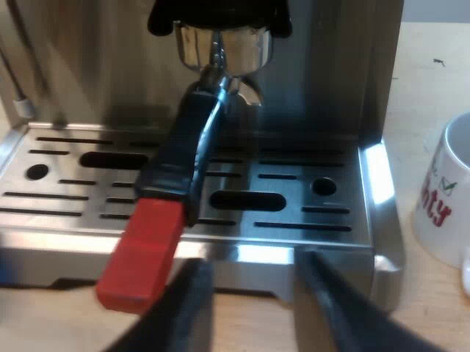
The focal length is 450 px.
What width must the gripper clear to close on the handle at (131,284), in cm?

Roughly 2 centimeters.

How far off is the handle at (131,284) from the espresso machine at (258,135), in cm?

Around 23 centimeters, point to point.

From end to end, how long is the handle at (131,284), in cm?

Maybe 5 centimeters.

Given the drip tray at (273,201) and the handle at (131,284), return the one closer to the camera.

Should be the handle.

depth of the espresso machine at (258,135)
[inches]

It's 15 inches away.

